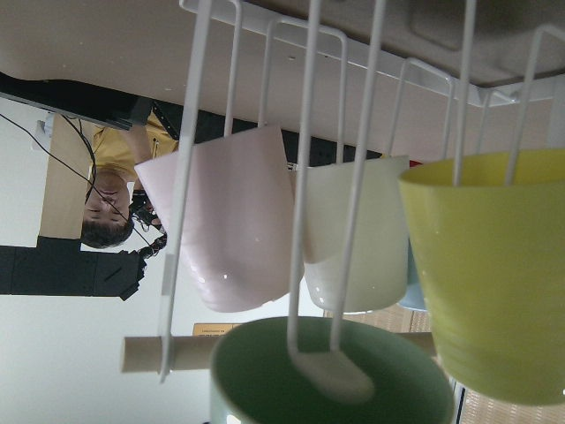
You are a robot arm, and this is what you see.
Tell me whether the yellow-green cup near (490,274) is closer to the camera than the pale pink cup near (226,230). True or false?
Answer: true
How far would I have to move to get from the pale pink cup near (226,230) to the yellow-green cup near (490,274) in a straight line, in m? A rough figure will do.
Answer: 0.11 metres
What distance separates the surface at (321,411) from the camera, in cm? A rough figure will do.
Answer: 15 centimetres
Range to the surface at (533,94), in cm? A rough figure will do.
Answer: 27 centimetres
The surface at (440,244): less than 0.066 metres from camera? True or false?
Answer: false
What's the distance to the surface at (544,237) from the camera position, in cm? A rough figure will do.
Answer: 12 centimetres
